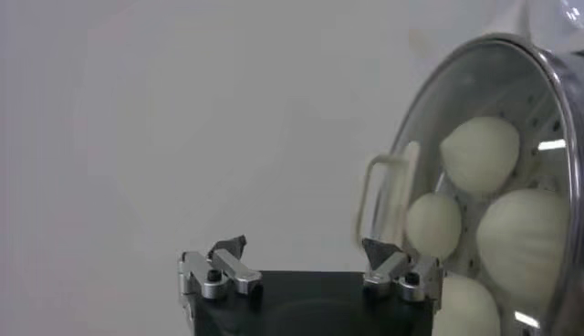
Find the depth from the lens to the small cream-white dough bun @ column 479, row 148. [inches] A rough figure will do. Around 11 inches.
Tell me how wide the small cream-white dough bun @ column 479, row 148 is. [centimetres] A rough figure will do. Around 7 centimetres.
